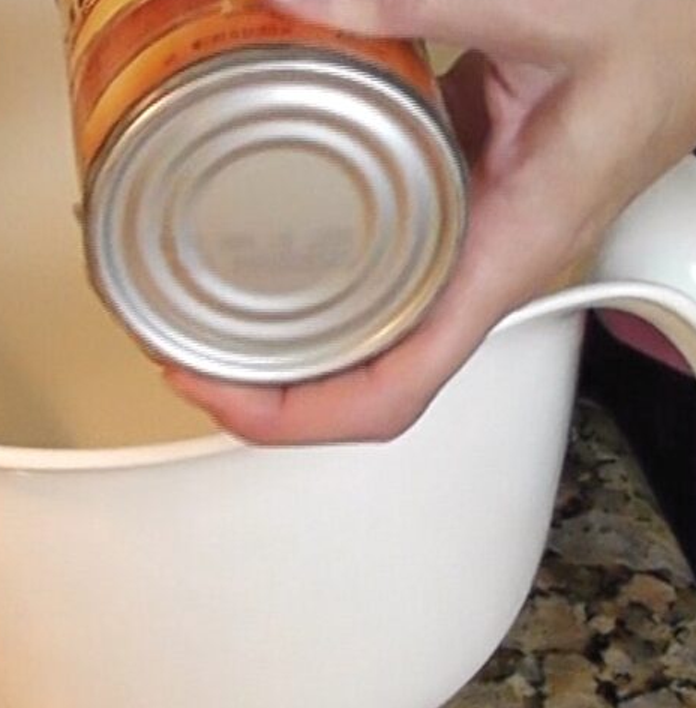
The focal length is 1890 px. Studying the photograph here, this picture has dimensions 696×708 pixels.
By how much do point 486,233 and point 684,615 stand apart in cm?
27

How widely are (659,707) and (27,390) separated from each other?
0.98ft

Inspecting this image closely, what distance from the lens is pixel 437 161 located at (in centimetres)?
46

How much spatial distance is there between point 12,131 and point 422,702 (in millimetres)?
303

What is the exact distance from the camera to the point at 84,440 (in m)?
0.79

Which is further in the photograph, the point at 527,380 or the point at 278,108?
the point at 527,380

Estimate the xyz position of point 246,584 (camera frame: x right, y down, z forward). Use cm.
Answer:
(-3, 7, 55)

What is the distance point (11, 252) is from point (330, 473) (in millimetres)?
313

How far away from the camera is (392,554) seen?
57cm

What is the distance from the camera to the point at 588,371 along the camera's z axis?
874mm

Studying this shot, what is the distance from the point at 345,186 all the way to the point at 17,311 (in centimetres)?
37

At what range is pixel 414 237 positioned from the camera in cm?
47

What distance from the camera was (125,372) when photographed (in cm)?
81

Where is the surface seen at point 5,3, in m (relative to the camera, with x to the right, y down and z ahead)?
(-0.14, -0.14, 0.75)

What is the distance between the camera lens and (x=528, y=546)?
641mm

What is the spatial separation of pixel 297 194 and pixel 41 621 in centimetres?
17

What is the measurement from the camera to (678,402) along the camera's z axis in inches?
33.2

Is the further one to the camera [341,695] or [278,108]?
[341,695]

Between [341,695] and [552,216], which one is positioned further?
[341,695]

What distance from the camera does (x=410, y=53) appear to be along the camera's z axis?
1.52 feet

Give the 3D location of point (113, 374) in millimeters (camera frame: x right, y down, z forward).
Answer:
(-100, 9, 805)
